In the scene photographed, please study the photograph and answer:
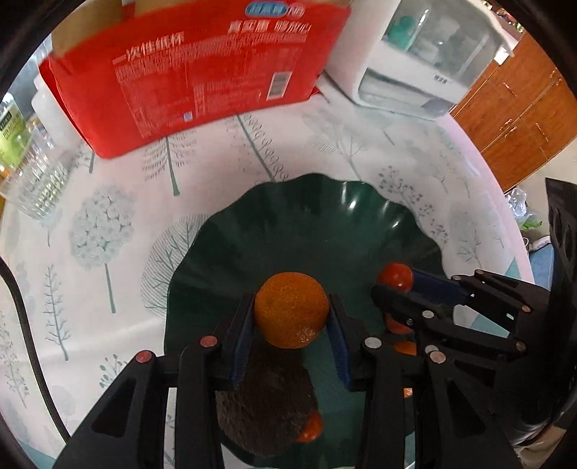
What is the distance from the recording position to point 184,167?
184mm

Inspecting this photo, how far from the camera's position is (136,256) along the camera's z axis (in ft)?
0.493

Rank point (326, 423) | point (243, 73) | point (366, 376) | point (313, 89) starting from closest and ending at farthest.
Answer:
point (366, 376), point (326, 423), point (243, 73), point (313, 89)

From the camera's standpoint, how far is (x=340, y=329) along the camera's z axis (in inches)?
3.46

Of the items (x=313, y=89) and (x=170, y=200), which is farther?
(x=313, y=89)

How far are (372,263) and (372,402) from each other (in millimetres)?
140

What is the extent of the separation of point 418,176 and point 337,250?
0.173 meters

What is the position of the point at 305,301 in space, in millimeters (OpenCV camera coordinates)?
(8, 26, 99)

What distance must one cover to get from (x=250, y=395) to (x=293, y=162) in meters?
0.195

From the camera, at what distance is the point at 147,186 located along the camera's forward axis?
0.561 ft

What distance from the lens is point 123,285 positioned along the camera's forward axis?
14.0 cm

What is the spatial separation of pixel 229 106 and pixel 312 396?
26.1cm

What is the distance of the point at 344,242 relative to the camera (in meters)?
0.177

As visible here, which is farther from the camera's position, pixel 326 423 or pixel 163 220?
pixel 163 220

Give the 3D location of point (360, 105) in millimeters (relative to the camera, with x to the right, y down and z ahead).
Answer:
(108, -206, 270)

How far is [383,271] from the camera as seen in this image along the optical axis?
164 mm

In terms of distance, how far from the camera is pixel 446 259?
0.209 meters

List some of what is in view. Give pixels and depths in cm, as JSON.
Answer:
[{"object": "scalloped bowl", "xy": [325, 223], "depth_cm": 17.6}, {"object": "tangerine", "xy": [291, 309], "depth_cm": 9.7}, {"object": "tree-print tabletop", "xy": [119, 231], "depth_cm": 15.3}, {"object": "small orange-red fruit", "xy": [312, 428], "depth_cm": 10.9}]
